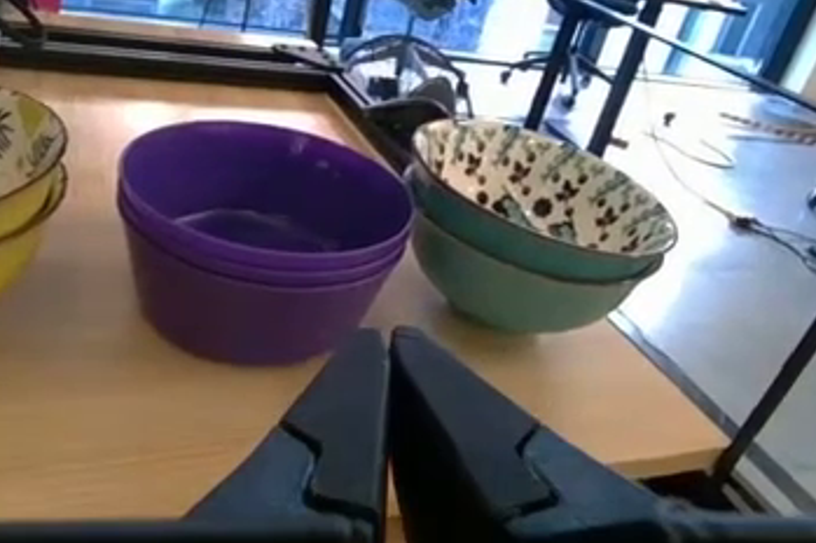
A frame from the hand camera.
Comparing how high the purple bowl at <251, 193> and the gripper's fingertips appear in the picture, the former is higher.
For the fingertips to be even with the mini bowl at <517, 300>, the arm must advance 186 millimeters.
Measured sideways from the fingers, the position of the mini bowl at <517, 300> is 70 millimeters right.
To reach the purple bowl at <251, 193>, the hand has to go left.
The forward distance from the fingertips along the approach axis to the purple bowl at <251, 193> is 243 millimeters.
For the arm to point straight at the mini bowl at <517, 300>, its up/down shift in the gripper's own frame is 81 millimeters down.
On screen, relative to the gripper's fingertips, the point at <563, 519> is lower.
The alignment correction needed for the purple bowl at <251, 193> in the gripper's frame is 44 millimeters left and 54 millimeters down.
